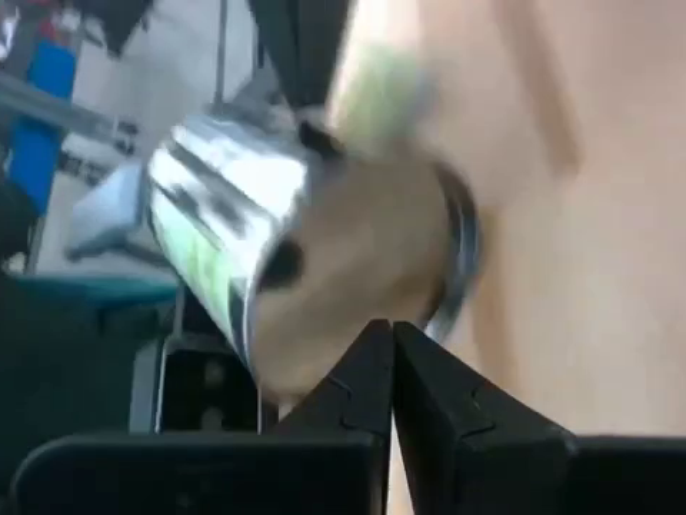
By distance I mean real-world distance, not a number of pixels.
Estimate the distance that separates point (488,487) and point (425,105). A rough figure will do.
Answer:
roughly 15 centimetres
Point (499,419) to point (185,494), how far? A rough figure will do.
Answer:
The distance is about 4 centimetres.
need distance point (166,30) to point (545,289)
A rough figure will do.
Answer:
approx 343 centimetres
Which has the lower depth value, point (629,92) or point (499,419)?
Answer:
Point (499,419) sits closer.
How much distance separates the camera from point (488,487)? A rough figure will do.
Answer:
The depth is 5 centimetres.
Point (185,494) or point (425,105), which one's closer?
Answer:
Point (185,494), by the look of it.
